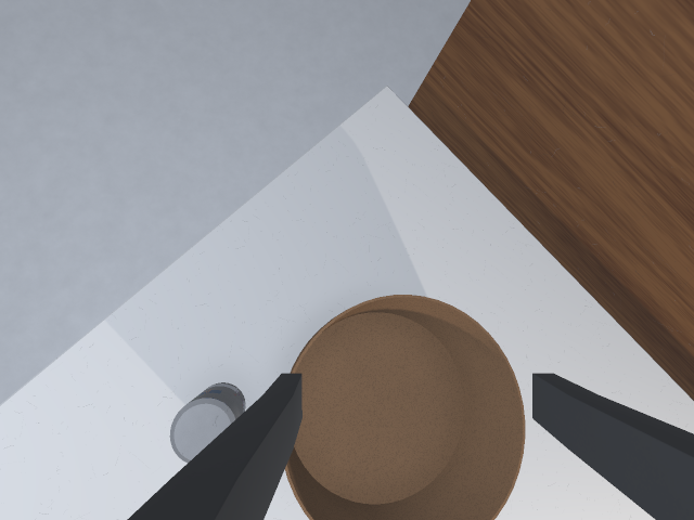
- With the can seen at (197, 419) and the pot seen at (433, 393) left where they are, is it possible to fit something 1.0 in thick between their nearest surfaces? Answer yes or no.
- yes
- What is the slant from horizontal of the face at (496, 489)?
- around 88 deg
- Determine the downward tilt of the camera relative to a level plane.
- around 75 deg
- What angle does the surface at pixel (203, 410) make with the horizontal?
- around 1 deg
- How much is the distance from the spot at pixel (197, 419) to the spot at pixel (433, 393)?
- around 11.5 in
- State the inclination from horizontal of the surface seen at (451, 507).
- around 86 deg
